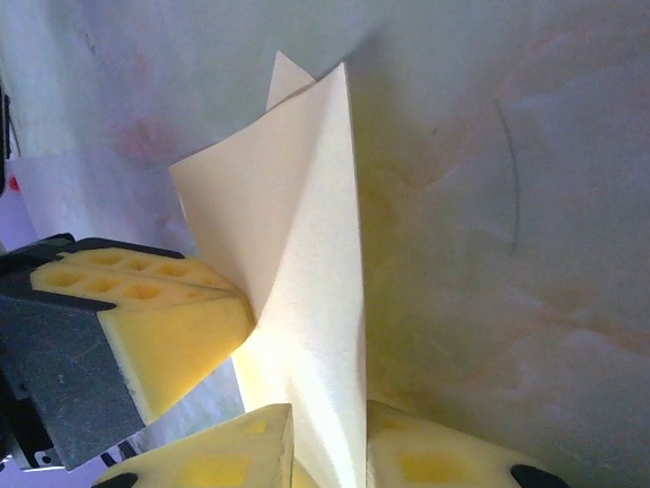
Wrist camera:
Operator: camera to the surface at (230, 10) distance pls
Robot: 9.8 cm.
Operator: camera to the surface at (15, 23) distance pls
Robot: 27.5 cm.
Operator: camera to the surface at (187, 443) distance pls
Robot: 7.2 cm.
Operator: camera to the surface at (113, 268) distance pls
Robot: 13.6 cm.
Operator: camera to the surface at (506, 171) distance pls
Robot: 6.1 cm.
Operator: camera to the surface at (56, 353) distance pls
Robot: 11.3 cm.
